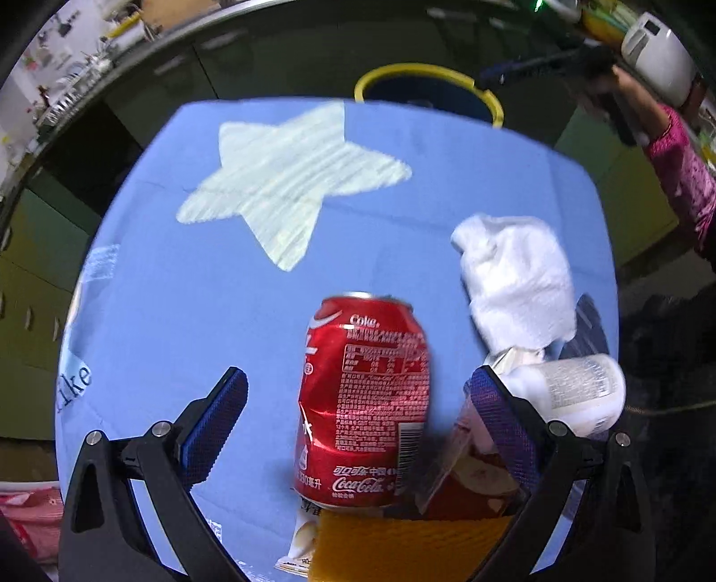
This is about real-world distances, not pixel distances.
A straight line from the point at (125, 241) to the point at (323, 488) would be 30.3 cm long.
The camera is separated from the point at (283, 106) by 26.7 cm.
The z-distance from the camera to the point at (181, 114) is 26.4 cm.
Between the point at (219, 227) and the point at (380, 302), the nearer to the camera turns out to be the point at (380, 302).
